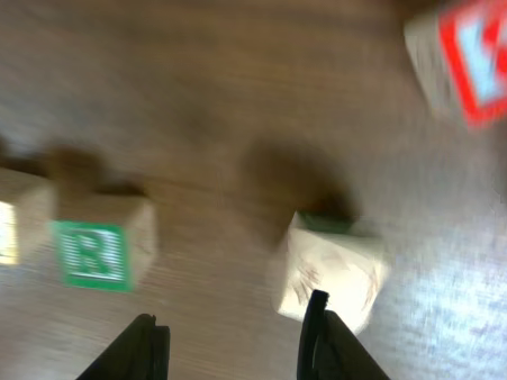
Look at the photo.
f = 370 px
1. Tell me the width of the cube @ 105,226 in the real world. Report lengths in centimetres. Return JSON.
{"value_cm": 4.2}
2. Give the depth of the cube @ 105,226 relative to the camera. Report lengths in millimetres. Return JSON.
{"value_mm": 137}
